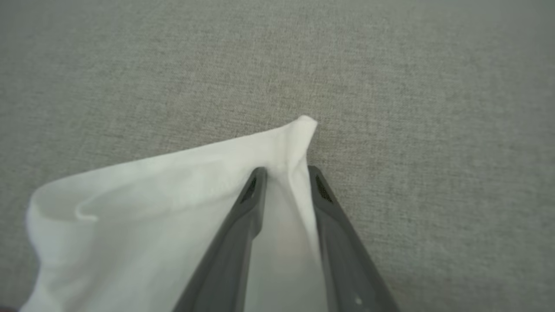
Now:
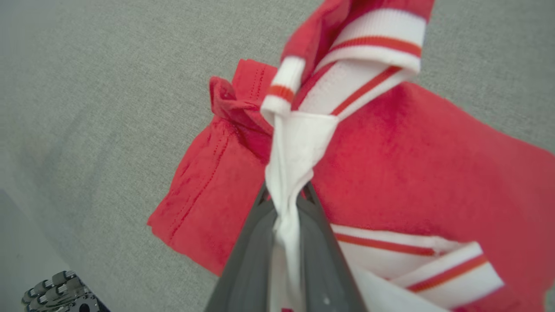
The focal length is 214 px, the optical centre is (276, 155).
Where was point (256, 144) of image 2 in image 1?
out of view
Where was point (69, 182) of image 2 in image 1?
out of view
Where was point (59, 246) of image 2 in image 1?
out of view
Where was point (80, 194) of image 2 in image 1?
out of view
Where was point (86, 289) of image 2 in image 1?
out of view
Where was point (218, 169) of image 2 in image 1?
out of view
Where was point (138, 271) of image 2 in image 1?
out of view
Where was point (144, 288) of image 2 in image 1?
out of view
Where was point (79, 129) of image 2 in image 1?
out of view
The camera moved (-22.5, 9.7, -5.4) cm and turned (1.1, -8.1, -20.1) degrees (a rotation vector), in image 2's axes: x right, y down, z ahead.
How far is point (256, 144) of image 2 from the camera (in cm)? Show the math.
Same point in image 1: out of view, so can't triangulate
Depth by eye ≈ 14.7 cm
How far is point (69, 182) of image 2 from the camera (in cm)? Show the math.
Same point in image 1: out of view, so can't triangulate
Depth by eye ≈ 19.5 cm
